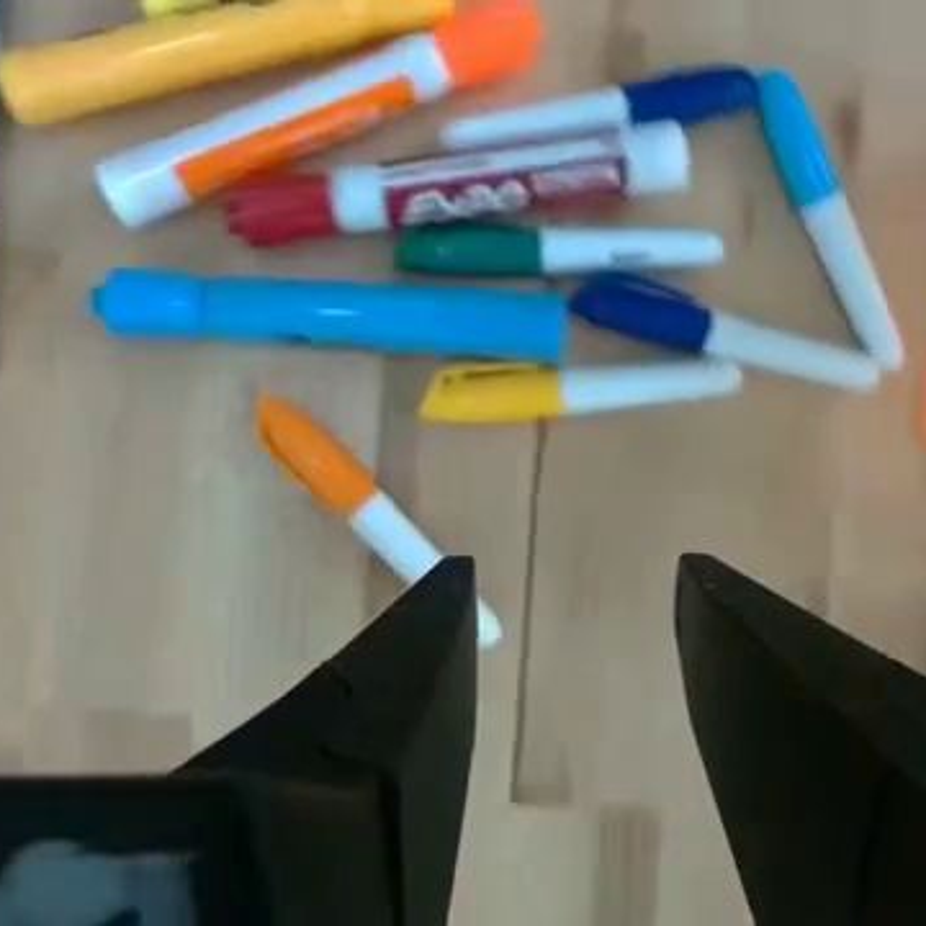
How far do the arm's fingertips sit from the orange-capped marker near <371, 515>? Reply in plain English.
Distance from the fingertips to the orange-capped marker near <371, 515>: 120 millimeters.
